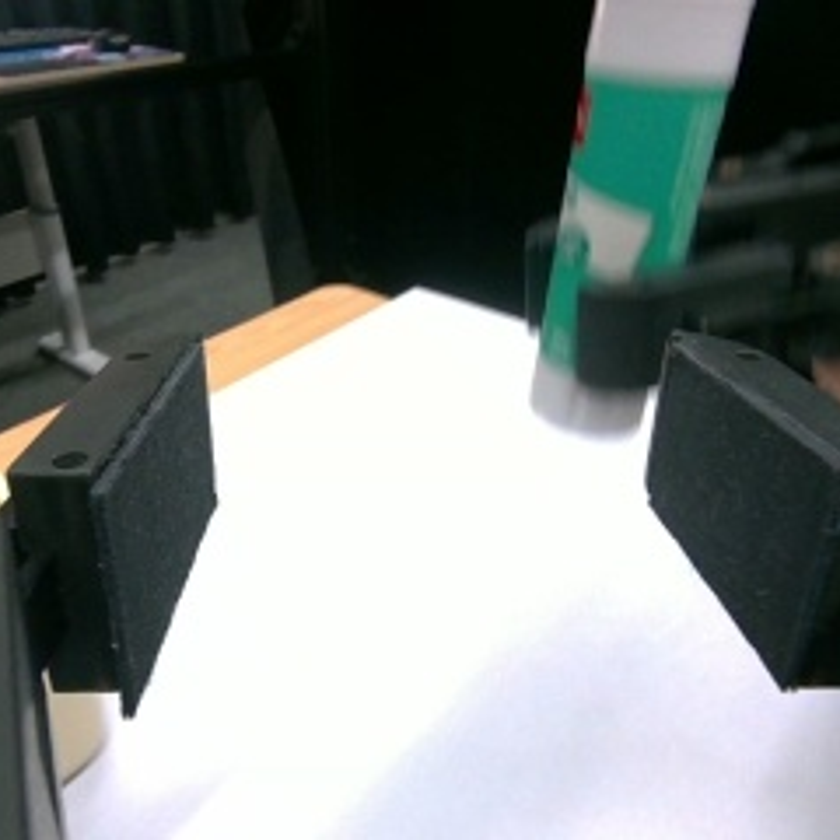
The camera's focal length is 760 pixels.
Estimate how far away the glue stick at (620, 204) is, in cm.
13.7
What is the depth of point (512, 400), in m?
0.504
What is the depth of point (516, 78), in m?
1.052
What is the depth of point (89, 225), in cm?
226.7
